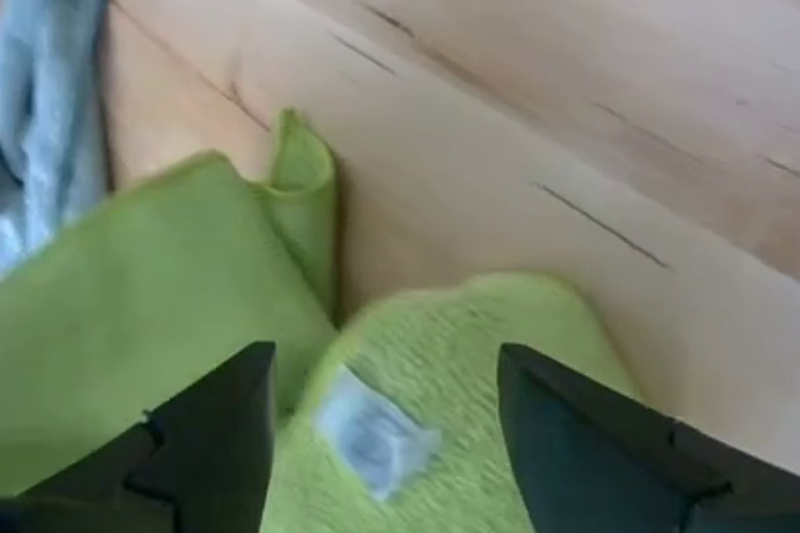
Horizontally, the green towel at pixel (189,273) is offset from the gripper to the left.
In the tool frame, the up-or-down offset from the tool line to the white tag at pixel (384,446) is 3.6 centimetres down.
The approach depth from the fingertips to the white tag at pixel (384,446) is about 2.6 centimetres.
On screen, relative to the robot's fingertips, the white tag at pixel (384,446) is lower.
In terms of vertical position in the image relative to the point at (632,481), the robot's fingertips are further up.
